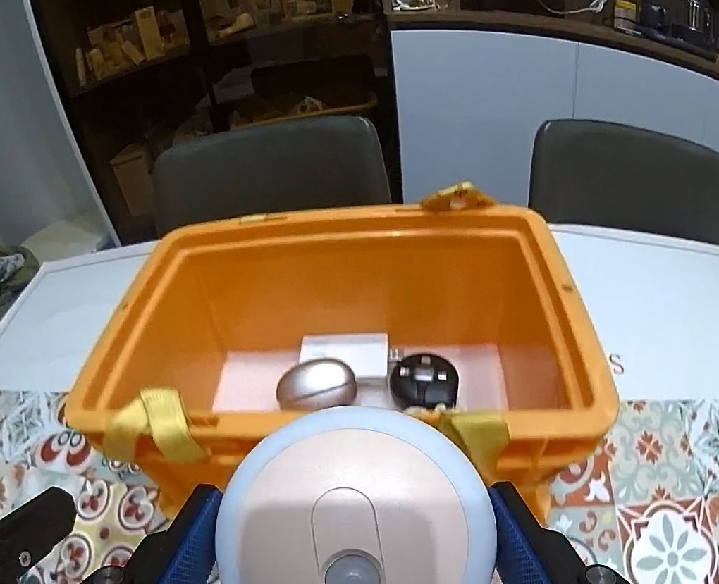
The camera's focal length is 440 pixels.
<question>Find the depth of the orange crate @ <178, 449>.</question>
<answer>It's about 18.2 cm away.</answer>
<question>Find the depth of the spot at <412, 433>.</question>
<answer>It's about 10.0 cm away.</answer>
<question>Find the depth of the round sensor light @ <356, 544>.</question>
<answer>It's about 8.3 cm away.</answer>
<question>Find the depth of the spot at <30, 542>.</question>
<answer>It's about 8.8 cm away.</answer>
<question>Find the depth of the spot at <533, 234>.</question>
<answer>It's about 28.0 cm away.</answer>
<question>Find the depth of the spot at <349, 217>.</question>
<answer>It's about 31.6 cm away.</answer>
